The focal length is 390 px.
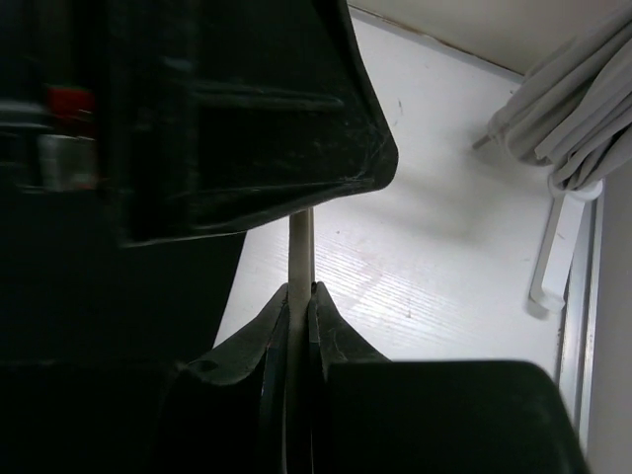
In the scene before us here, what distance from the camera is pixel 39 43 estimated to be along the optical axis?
0.06 meters

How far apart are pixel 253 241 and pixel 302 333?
34.2 centimetres

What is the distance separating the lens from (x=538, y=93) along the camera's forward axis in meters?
0.38

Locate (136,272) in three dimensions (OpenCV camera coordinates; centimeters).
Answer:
(-18.4, 3.3, 39.5)

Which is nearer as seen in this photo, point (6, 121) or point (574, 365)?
point (6, 121)

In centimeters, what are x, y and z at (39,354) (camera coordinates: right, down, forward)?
(-25.8, 10.6, 35.9)

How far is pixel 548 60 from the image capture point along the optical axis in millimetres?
394

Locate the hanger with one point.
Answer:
(301,247)

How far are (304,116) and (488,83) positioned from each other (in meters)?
0.57

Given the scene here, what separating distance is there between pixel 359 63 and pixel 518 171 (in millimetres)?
498

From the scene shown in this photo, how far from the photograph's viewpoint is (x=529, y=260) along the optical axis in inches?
18.89

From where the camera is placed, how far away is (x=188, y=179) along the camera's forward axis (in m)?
0.07

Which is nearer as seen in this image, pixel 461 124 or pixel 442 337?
pixel 442 337

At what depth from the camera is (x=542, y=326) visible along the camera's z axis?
45.5 centimetres

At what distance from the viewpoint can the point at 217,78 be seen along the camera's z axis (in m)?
0.08

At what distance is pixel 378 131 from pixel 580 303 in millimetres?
497

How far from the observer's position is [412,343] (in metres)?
0.42

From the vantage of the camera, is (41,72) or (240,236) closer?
(41,72)
